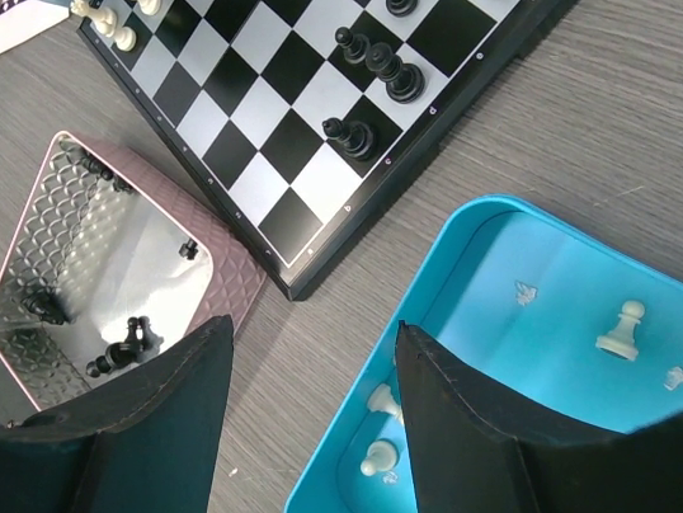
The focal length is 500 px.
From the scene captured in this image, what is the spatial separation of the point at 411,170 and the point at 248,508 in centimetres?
22.7

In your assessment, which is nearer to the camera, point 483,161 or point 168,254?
point 483,161

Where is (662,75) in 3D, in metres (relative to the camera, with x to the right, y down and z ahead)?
(0.136, -0.077, 0.217)

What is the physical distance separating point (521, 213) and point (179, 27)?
24.7 centimetres

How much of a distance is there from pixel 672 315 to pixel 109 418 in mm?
219

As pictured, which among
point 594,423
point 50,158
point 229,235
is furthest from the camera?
point 50,158

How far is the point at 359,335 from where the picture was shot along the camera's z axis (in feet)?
0.900

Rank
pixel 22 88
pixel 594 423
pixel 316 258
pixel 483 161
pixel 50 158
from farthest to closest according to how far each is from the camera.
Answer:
pixel 22 88 > pixel 50 158 > pixel 316 258 > pixel 483 161 > pixel 594 423

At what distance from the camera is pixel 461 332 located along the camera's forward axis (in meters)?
0.247

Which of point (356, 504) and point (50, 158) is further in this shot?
point (50, 158)

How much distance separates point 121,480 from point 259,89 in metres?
0.262

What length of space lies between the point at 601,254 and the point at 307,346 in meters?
0.159

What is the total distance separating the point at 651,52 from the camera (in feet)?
0.717

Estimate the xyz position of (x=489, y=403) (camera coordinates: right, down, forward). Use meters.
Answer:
(0.026, 0.025, 0.086)

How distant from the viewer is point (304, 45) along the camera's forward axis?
0.279 m

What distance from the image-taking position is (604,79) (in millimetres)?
226

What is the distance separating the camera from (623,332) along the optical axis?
0.209 metres

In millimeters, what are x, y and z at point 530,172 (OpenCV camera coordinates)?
(89, -40, 238)

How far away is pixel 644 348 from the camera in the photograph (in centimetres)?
21.2

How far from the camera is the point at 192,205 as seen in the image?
0.311m

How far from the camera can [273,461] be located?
0.970ft

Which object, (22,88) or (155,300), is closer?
(155,300)

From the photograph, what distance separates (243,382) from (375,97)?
18.7cm
